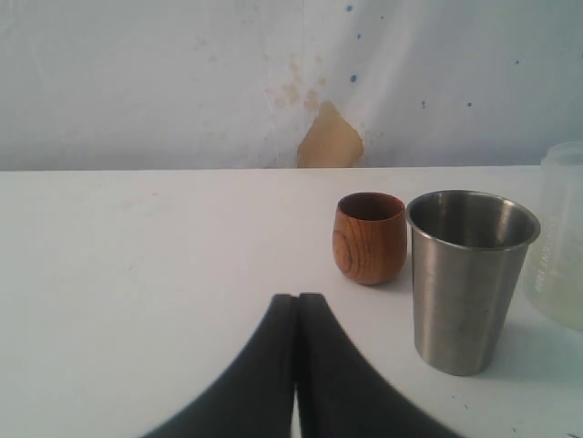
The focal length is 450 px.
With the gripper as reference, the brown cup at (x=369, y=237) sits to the right.
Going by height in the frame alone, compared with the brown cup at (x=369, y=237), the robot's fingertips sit lower.
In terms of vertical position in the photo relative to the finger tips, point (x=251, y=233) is further up.
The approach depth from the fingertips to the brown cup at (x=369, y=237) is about 26.7 centimeters.
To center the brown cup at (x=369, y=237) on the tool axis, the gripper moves 7.0 centimeters to the right and 10.3 centimeters down.
